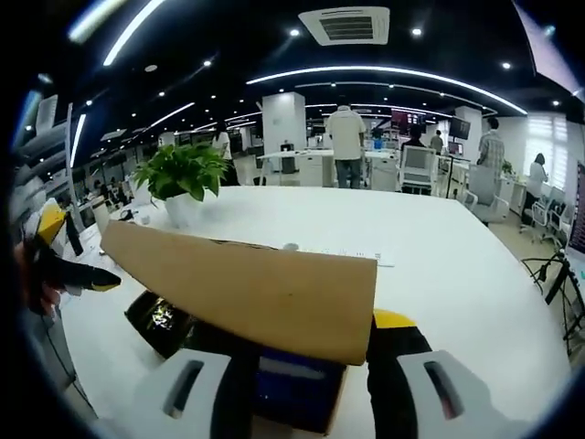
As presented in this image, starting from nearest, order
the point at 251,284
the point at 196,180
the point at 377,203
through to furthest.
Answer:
the point at 251,284 → the point at 196,180 → the point at 377,203

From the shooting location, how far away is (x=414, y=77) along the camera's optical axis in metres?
3.096

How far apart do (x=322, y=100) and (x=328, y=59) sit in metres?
2.689

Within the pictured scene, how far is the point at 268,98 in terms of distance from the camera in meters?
4.800

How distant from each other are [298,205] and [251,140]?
233.91 inches

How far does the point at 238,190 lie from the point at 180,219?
1.583 ft

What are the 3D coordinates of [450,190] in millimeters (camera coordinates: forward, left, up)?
(3009, -2812, 645)

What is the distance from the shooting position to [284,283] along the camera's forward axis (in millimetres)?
77

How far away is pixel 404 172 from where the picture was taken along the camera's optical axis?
89.33 inches

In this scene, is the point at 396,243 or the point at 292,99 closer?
the point at 396,243

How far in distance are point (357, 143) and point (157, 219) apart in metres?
2.417

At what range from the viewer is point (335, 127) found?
2320 millimetres

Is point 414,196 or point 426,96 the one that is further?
point 426,96

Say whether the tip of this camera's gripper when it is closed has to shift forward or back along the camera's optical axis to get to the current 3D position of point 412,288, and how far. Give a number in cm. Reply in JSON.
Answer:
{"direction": "forward", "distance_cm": 19.1}

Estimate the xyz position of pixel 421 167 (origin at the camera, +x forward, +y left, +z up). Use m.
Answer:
(2.146, -1.504, 0.731)

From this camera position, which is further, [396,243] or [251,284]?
[396,243]

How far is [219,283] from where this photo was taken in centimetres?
8.1

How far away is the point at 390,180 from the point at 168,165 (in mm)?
2887

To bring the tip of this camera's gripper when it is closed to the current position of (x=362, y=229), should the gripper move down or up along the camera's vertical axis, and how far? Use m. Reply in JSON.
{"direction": "up", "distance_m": 0.038}

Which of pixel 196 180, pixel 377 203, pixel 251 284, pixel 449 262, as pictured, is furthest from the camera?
pixel 377 203

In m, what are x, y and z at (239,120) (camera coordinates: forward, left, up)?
(5.466, 2.282, 3.431)

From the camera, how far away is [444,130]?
4.582 meters

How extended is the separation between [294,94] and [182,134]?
4.009 metres

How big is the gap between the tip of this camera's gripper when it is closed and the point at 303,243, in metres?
0.371

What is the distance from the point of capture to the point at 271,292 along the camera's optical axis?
7.6 centimetres

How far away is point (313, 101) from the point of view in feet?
17.836

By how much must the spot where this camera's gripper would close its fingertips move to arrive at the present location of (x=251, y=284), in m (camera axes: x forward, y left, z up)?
(-0.049, 0.036, 0.028)
